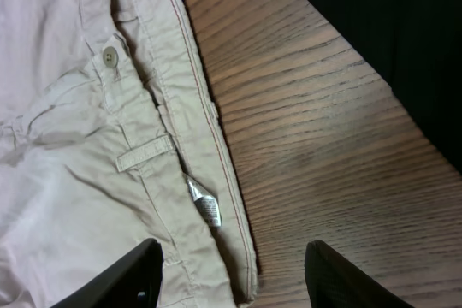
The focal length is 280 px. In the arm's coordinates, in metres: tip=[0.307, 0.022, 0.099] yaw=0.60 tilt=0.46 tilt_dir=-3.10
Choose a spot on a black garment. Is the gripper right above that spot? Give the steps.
Black garment: at (432, 43)
Spot straight below the gripper: (294, 175)
Offset right in the picture: about 0.069 m
Offset up in the picture: about 0.081 m
Picture right, in the arm's axes = (cos(yaw), sin(yaw)) = (cos(0.60), sin(0.60)) = (0.825, 0.565)
Picture up, in the arm's axes = (-sin(yaw), cos(yaw)) = (-0.565, 0.825)
Move = offset right * picture right + offset up * picture up = 0.069 * (0.825, 0.565) + 0.081 * (-0.565, 0.825) = (0.011, 0.106) m
Goal = tip + move = (0.307, 0.022) + (0.011, 0.106) = (0.318, 0.128) m
Length of the move = sqrt(0.011^2 + 0.106^2) = 0.107 m
Lined up (within 0.02 m)? 0.107 >= 0.02, so no
